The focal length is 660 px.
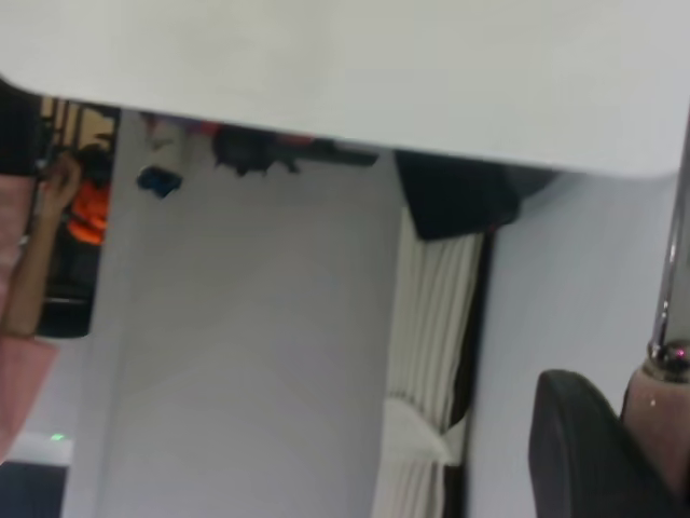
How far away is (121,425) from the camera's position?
1.44 m

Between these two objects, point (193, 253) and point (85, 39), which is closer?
point (85, 39)

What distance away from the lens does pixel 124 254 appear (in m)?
1.46

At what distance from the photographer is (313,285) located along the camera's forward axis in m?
1.47

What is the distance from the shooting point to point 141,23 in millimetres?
421

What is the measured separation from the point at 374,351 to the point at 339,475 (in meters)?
0.28

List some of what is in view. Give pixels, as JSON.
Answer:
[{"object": "pink handle", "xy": [660, 416]}]

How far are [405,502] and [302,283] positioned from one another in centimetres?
50.5

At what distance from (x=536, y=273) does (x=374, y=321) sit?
0.56 metres

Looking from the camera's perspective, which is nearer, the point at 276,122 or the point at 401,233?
the point at 276,122

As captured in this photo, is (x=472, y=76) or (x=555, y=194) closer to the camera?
(x=472, y=76)

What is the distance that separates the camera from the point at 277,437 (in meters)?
1.45

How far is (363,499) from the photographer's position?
145.2cm

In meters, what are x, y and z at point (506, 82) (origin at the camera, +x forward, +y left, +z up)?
(0.448, -0.104, 0.124)

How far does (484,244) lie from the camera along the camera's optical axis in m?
1.20

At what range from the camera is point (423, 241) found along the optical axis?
127.8 centimetres

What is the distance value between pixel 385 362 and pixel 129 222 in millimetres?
641

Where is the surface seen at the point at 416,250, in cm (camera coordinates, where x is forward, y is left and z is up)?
(134.7, -13.2, 3.3)
